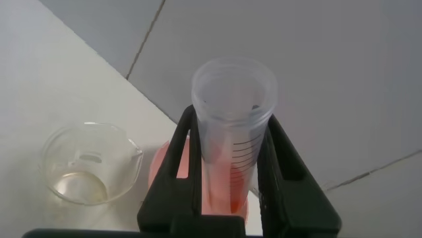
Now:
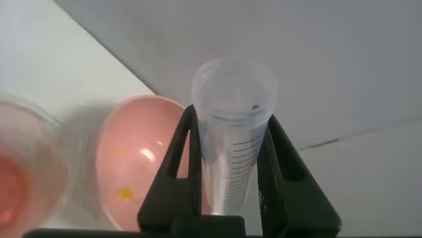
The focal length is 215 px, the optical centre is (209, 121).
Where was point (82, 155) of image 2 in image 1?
[142, 186]
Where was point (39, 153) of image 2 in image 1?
[116, 181]
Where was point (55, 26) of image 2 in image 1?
[131, 103]
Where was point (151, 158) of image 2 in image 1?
hidden
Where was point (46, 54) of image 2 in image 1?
[125, 120]
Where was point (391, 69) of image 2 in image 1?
[383, 97]
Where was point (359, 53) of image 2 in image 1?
[348, 89]
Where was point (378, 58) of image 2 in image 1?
[367, 90]
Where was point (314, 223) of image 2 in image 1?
on the gripper
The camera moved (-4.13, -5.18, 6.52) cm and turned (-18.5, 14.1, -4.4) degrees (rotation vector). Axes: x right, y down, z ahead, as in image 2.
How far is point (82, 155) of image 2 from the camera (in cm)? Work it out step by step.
In image 1: (142, 186)
Lens distortion: small
Without the rotation = (142, 186) rotated by (18.5, -14.1, 4.4) degrees = (79, 110)
Disparity in y = 110 - 155 = -45 px
Pixels from centre = 110 - 121 = -11 px
Depth = (focal length × move down - pixels from centre × move ahead) / disparity = (215 × (-5.18) - (-11) × 6.52) / (-45) = (-1113.7 - (-71.72)) / (-45) = -1041.98 / (-45) = 23.2 cm
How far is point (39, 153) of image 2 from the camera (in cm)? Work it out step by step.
In image 1: (116, 181)
Lens distortion: small
Without the rotation = (116, 181) rotated by (18.5, -14.1, 4.4) degrees = (46, 103)
Disparity in y = 103 - 153 = -50 px
Pixels from centre = 103 - 121 = -18 px
Depth = (focal length × move down - pixels from centre × move ahead) / disparity = (215 × (-5.18) - (-18) × 6.52) / (-50) = (-1113.7 - (-117.36)) / (-50) = -996.34 / (-50) = 19.9 cm
